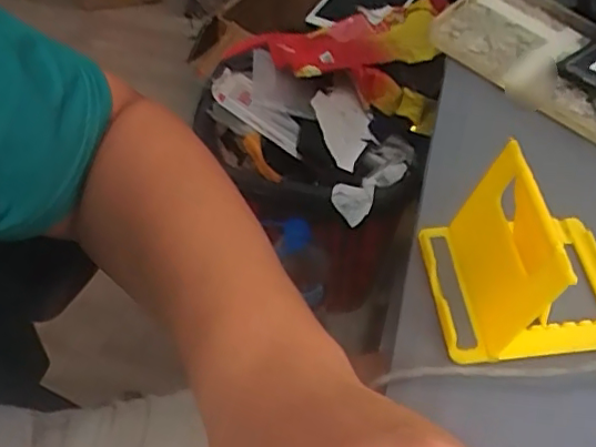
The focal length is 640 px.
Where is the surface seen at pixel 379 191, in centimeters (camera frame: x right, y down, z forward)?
(10.5, -4.2, 82.5)

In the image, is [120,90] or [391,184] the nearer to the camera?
[120,90]

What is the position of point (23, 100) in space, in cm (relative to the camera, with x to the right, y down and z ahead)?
(-13.2, -6.0, 32.6)

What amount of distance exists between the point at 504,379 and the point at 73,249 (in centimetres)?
26.5

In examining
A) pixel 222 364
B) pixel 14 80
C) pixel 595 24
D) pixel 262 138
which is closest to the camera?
pixel 222 364

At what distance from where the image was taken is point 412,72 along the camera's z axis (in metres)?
0.839

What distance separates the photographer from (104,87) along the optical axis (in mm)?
374

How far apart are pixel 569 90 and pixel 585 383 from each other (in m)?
0.183

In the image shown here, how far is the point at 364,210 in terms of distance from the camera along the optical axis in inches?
31.01

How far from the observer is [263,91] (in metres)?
0.882

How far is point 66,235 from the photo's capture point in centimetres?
39.4

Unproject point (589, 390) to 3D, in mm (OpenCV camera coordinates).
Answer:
(119, 69, 252)

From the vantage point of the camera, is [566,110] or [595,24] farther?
[595,24]

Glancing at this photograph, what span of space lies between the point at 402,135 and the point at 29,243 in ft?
1.967

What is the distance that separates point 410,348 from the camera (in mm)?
262

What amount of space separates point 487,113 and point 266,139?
1.454 feet

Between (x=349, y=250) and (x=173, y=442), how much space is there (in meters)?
0.529

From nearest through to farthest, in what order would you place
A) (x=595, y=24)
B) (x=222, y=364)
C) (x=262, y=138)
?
(x=222, y=364), (x=595, y=24), (x=262, y=138)

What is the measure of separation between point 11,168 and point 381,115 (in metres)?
0.612

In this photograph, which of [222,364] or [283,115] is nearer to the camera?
[222,364]

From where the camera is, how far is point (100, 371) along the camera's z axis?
1.083m

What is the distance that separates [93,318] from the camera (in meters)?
1.098

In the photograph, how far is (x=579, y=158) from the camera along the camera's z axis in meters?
0.356
